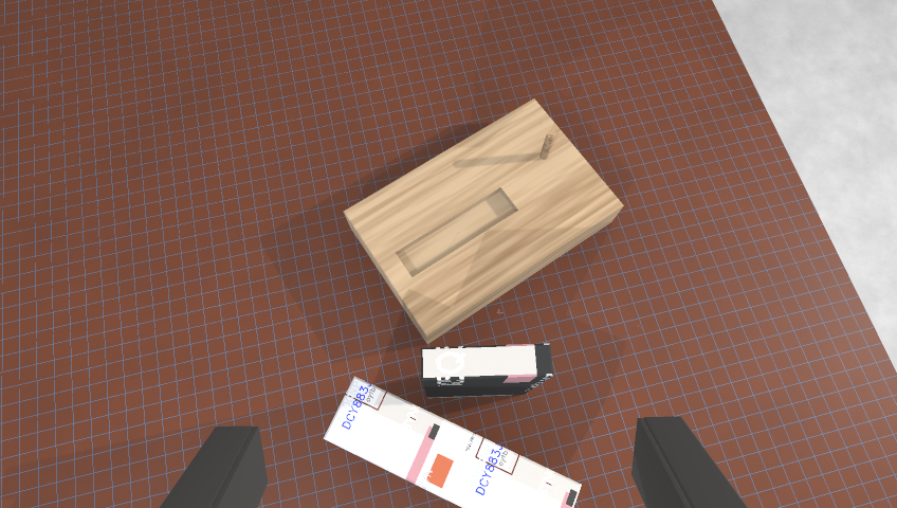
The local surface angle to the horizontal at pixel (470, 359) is 0 degrees.
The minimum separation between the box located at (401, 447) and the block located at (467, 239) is 3.4 cm.
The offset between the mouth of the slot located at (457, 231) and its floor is 0.5 cm.
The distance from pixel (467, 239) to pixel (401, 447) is 12.1 cm.
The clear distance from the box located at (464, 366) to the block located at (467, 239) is 1.6 cm.
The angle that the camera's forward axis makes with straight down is 19 degrees.
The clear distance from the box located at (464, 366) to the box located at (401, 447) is 0.8 cm.
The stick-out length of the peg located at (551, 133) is 2.3 cm.
